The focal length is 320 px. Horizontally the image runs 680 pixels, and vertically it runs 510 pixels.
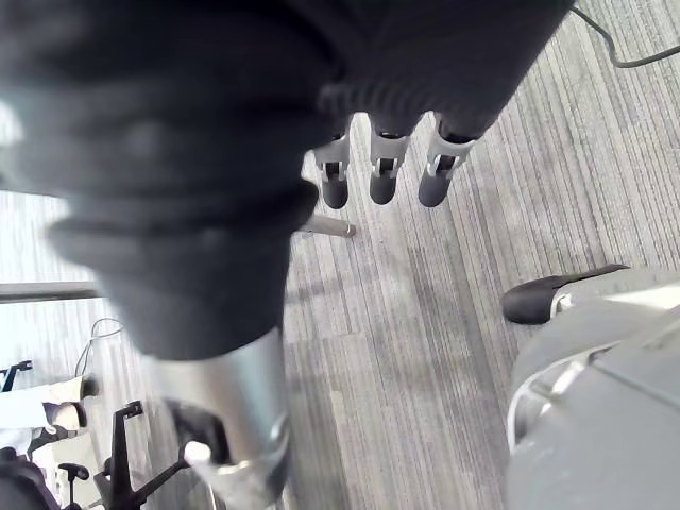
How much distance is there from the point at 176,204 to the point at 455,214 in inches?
22.78

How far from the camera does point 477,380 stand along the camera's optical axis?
1.837ft

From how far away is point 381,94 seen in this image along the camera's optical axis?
0.247 ft

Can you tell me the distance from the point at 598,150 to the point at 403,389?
1.660 ft

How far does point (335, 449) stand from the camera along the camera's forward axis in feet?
2.34

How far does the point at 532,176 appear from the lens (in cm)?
50.6

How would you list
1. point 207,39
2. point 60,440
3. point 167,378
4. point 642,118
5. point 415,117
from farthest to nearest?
point 60,440 → point 642,118 → point 415,117 → point 167,378 → point 207,39

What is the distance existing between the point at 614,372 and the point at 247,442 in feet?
0.58

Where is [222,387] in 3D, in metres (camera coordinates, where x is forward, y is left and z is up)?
(0.068, 0.024, -0.025)

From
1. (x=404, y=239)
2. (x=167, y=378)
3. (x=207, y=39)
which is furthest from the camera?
(x=404, y=239)

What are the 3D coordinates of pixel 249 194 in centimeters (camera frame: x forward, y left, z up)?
(5.7, 1.5, 1.3)

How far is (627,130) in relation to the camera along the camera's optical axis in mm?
442

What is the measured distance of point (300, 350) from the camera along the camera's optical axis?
2.506 ft

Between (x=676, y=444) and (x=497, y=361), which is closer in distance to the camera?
(x=676, y=444)

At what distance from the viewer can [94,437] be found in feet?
4.01

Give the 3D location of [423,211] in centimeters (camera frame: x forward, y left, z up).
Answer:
(60.1, -16.8, 10.6)

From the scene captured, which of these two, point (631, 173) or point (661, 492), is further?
point (631, 173)

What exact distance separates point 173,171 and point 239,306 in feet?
0.09

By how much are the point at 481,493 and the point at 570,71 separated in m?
0.70

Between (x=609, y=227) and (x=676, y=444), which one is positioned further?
(x=609, y=227)

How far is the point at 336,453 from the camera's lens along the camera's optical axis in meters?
0.71

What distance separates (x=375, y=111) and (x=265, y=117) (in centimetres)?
3.9

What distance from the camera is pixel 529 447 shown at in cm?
17.0
